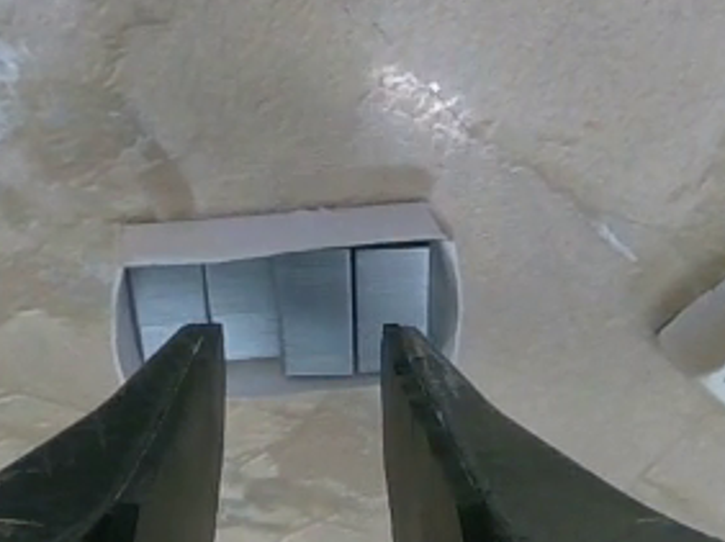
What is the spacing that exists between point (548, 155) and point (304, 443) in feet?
0.249

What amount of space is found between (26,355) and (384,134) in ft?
0.254

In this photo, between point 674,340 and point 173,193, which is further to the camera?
point 674,340

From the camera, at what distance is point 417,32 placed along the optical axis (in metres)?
0.162

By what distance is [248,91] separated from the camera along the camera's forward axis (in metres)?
0.163

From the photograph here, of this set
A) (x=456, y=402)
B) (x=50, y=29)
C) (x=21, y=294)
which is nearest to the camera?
(x=456, y=402)

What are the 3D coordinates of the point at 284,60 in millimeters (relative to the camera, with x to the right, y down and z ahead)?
(-13, -34, 161)

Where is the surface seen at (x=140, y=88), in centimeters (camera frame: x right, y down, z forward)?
(-3.6, -2.9, 16.0)

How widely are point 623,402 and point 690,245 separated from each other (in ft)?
0.124

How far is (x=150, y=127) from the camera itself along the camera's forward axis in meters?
0.164

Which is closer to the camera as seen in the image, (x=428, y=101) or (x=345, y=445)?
(x=428, y=101)

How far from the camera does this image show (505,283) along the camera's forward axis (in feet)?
0.626

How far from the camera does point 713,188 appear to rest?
0.186 m

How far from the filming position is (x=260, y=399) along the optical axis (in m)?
0.198

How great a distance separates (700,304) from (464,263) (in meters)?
0.048

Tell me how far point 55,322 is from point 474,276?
0.077 metres

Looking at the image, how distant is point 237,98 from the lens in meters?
0.164

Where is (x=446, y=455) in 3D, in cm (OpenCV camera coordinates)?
(0.8, 1.7, 9.5)

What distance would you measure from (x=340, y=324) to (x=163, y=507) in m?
0.091

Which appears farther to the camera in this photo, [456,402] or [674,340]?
[674,340]

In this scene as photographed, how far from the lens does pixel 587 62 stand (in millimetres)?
169

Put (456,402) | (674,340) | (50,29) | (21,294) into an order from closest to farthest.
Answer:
(456,402), (50,29), (21,294), (674,340)

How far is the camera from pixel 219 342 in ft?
0.461
